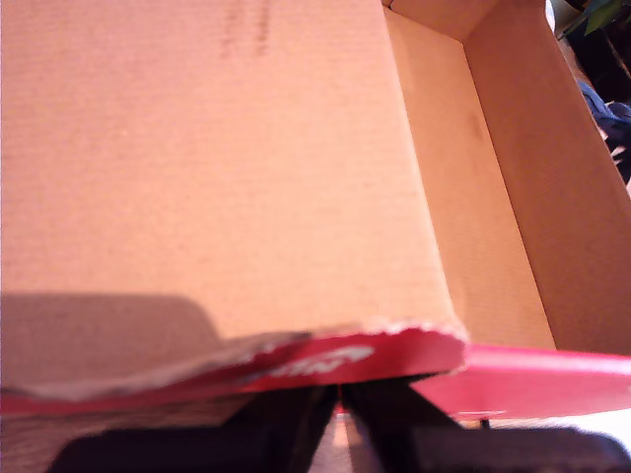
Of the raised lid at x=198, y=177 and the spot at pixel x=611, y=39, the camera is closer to the raised lid at x=198, y=177.
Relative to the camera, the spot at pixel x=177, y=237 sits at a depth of 3.3 inches.
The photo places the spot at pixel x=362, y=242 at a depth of 3.5 inches.
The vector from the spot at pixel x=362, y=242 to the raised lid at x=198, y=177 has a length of 1.4 inches.
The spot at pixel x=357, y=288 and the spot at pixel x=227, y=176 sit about 1.3 inches from each other.
